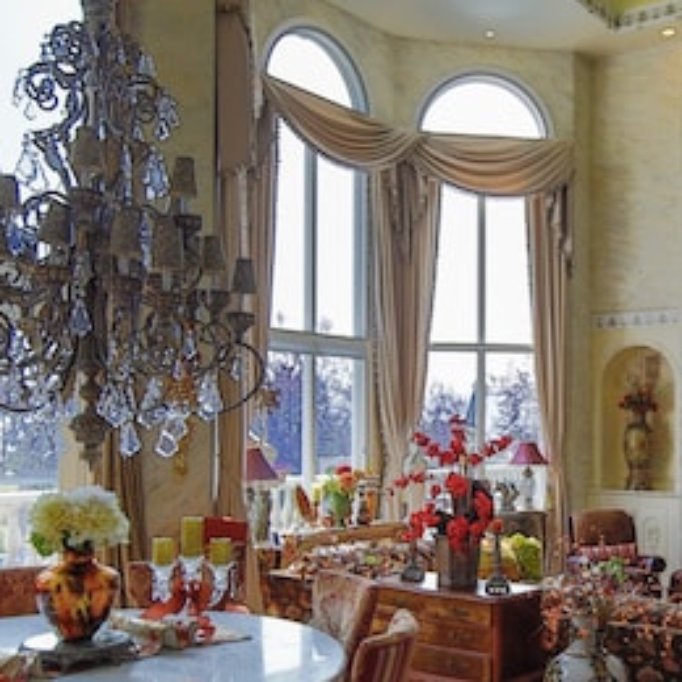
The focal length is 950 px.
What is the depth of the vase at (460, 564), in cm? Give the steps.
Opposite edges: (457, 537), (457, 592)
Real span ~ 29.4 cm
Span in the image = 592 - 537 = 55 px
Distance from the camera = focal length * real span / span in the image = 950 * 29.4 / 55 = 507.8 cm
